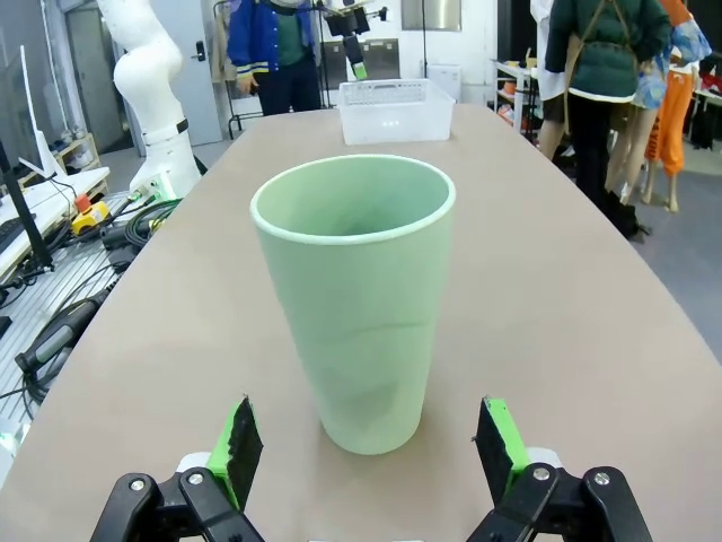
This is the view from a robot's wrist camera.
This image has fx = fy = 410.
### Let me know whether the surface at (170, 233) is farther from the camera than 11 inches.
Yes.

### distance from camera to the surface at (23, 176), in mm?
About 2038 millimeters.

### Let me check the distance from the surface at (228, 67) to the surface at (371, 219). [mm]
About 3766 millimeters.

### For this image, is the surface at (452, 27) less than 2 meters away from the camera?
No.

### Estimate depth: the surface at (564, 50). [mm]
About 1528 millimeters.

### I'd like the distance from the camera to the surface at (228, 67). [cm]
About 319.9 centimeters.

